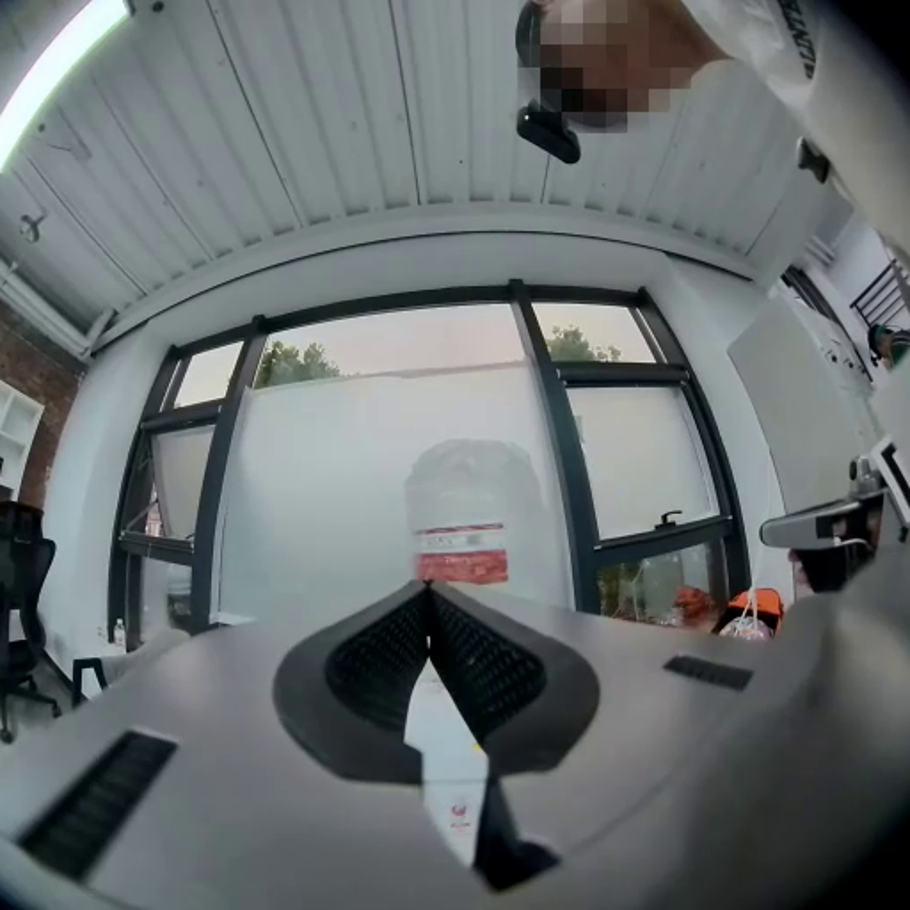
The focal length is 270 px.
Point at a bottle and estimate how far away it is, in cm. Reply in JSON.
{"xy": [470, 516], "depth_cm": 43.7}
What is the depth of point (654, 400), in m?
1.104
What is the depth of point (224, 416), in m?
1.267
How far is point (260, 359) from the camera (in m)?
1.518
